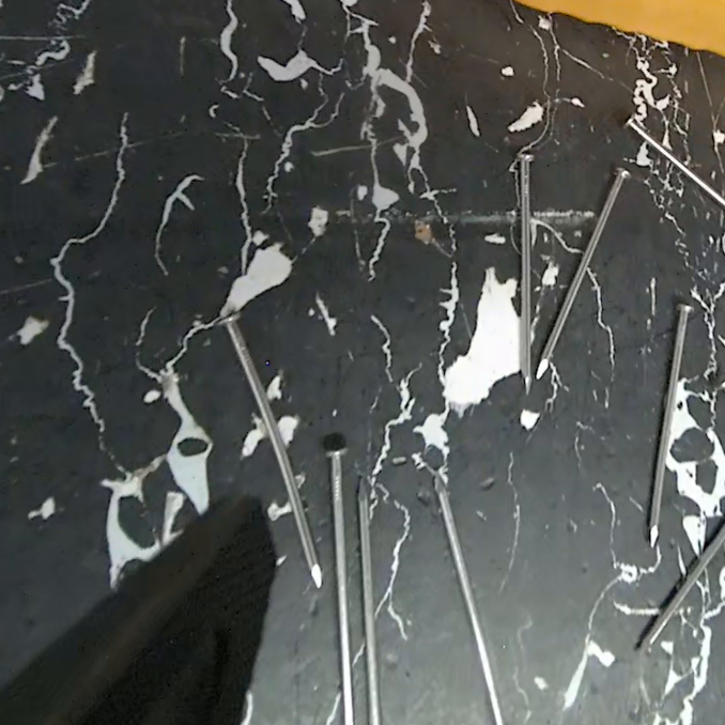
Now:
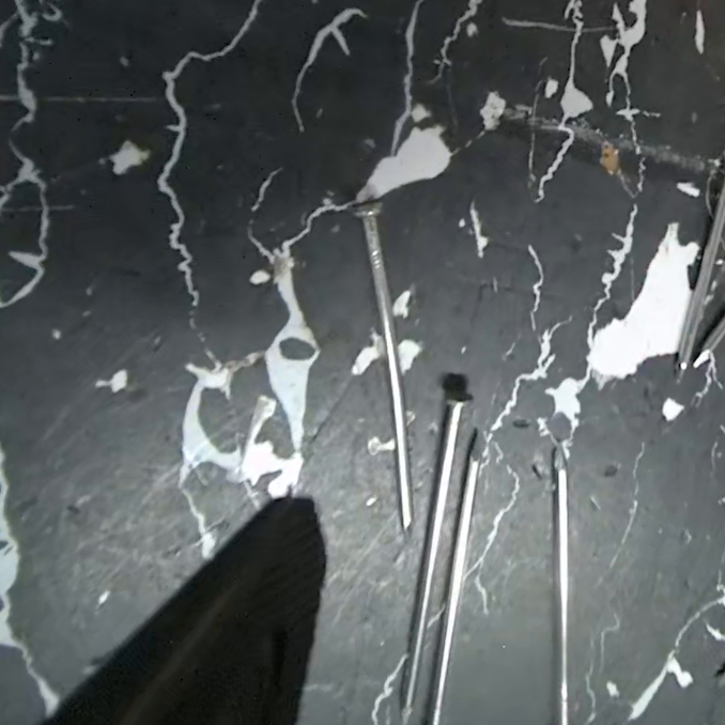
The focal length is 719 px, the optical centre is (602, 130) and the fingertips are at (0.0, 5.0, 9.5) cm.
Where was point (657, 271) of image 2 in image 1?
[485, 309]
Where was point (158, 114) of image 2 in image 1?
[51, 291]
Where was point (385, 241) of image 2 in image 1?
[249, 341]
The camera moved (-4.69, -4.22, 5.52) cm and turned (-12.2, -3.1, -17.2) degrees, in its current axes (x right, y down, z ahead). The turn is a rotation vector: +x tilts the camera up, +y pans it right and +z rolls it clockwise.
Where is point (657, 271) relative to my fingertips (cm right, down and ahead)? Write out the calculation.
Match in image 1: (485, 309)
Lens distortion: small
With the camera's turn undone = (485, 309) rotated by (12.2, 3.1, 17.2) degrees = (503, 119)
Shift in x = 503 − 657 = -154 px
Pixels from centre = 503 − 602 = -99 px
Depth = (focal length × move right − pixels from centre × move ahead) ÷ shift = (719 × (-4.69) − (-99) × 5.52) ÷ (-154) = (-3372.11 − (-546.48)) ÷ (-154) = -2825.63 ÷ (-154) = 18.3 cm
Right of the camera ≈ 1.4 cm
Down from the camera ≈ 3.4 cm
Offset = (right, down, depth) − fingertips = (1.4, 3.4, 18.3) − (0.0, 5.0, 9.5) = (1.4, -1.6, 8.8) cm
If I closed now, would that point be between the fingertips? no
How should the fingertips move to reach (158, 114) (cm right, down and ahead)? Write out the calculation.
Match in image 1: (51, 291)
Lens distortion: small, but non-square pixels can throw off triangulation
Depth ≈ 14.5 cm
Right of the camera = (x − centre x) × depth ÷ focal length = (158 − 602) × 14.5 ÷ 719 = -9.0 cm
Down from the camera = (y − centre y) × depth ÷ focal length = (114 − 130) × 14.5 ÷ 719 = -0.3 cm
Offset = (right, down, depth) − fingertips = (-9.0, -0.3, 14.5) − (0.0, 5.0, 9.5) = (-9.0, -5.3, 5.0) cm
If I closed now, would that point be between the fingertips? no
